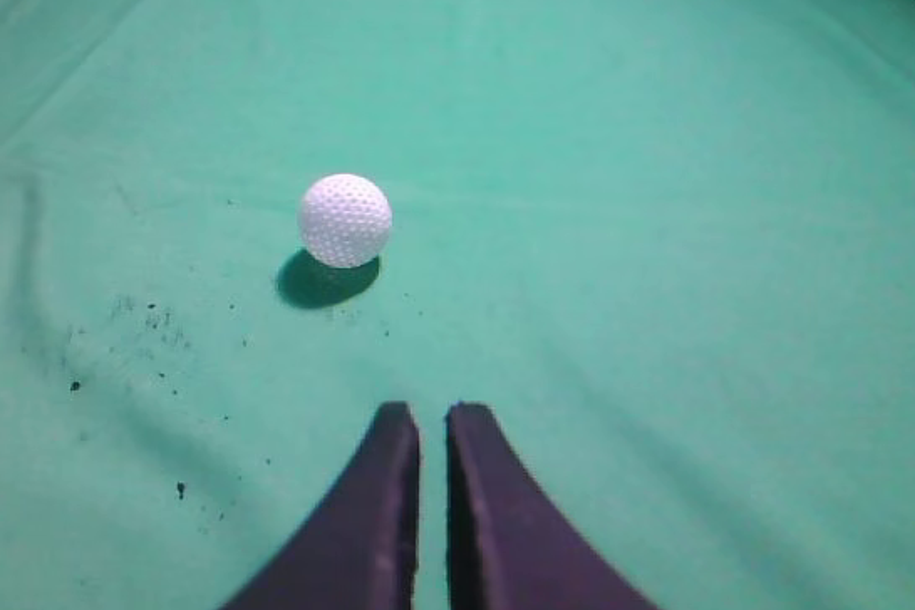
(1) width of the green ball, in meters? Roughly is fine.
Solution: No green ball in view, so I can't say.
